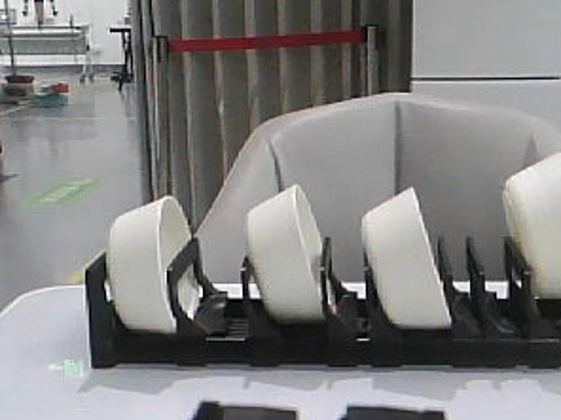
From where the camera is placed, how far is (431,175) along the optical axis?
41.85 inches

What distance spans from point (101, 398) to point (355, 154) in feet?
1.627

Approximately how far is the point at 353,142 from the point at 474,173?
0.143m

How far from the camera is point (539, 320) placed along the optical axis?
0.701 meters

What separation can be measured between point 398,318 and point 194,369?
0.163 m

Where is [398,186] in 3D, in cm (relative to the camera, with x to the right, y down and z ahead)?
(13.8, -2.7, 107.7)

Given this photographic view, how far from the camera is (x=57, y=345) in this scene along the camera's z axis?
783mm

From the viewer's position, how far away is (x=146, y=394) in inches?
26.68

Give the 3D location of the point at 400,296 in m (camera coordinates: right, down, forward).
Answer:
(0.091, 0.065, 0.694)

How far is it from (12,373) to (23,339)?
7.7cm

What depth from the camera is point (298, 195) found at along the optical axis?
29.85 inches

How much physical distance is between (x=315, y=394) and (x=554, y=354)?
184 millimetres

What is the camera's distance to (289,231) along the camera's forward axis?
28.19 inches

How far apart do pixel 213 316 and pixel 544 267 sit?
0.885 ft

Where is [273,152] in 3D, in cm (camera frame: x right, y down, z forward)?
(-0.7, -6.5, 105.6)

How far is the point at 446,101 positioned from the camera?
108.8 centimetres

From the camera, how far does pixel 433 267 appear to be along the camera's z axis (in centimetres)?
68.2

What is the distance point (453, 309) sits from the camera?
748 millimetres
